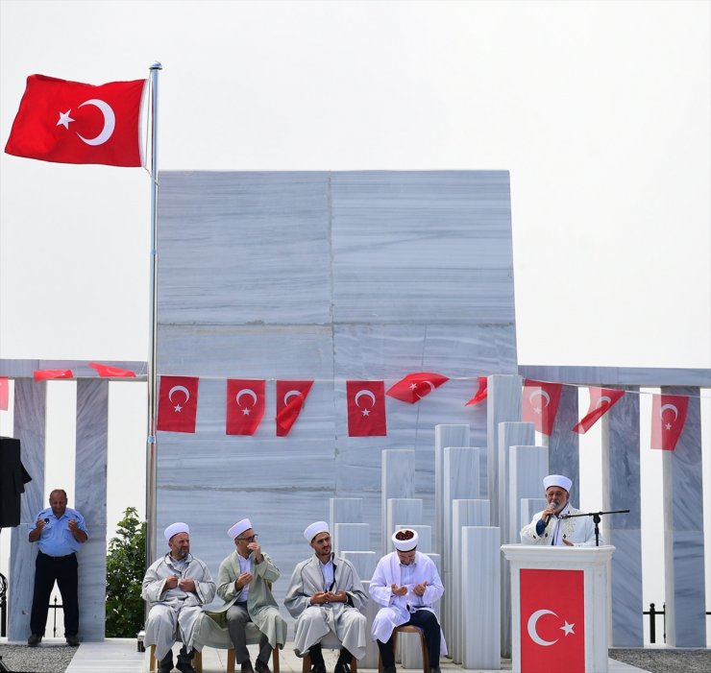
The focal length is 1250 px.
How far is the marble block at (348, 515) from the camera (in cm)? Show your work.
Edge pixels: (328, 514), (363, 514)
Actual size ≈ 29.7 cm
Apparent size = 363 − 328 = 35 px
Distance from the camera = focal length × actual size ÷ apparent size = 1250 × 29.7 ÷ 35 = 1060.7 cm
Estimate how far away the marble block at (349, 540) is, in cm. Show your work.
Edge pixels: (332, 538), (369, 538)
Actual size ≈ 31.1 cm
Apparent size = 369 − 332 = 37 px
Distance from the camera = focal length × actual size ÷ apparent size = 1250 × 31.1 ÷ 37 = 1050.7 cm
